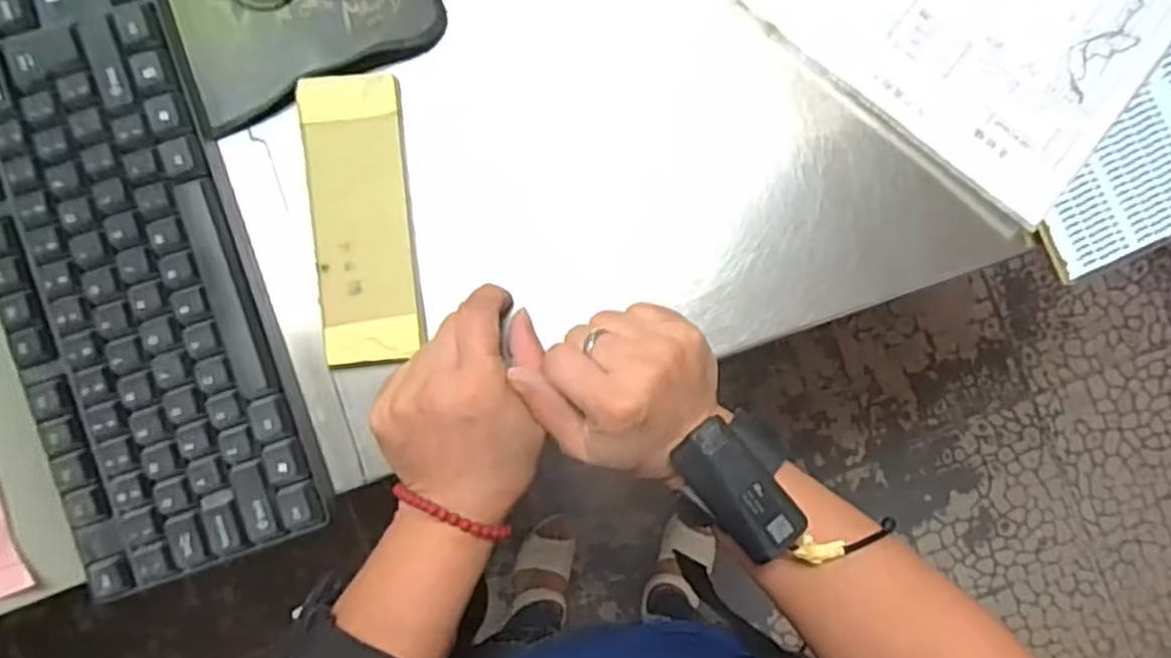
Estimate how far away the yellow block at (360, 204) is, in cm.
39.1
